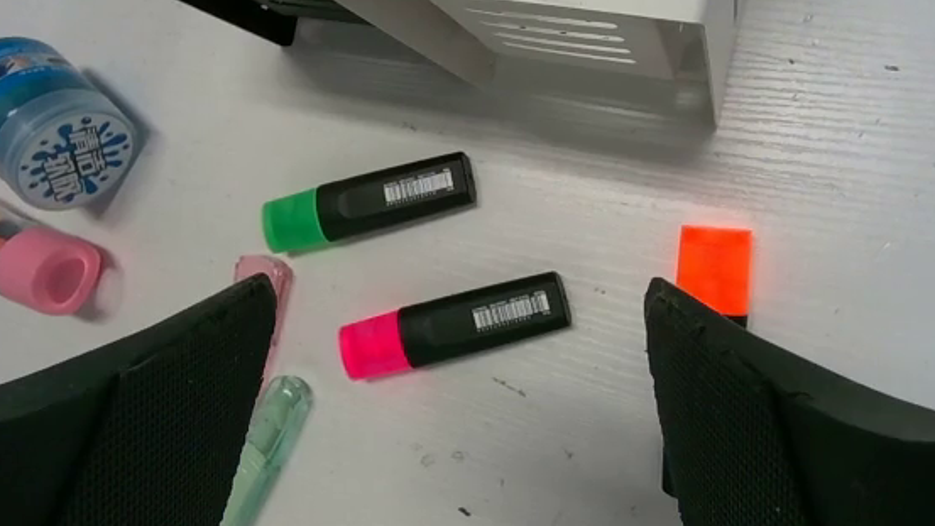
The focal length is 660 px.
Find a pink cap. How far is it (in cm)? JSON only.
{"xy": [48, 268], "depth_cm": 33.9}
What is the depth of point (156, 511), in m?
0.096
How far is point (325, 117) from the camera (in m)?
0.327
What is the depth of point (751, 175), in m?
0.259
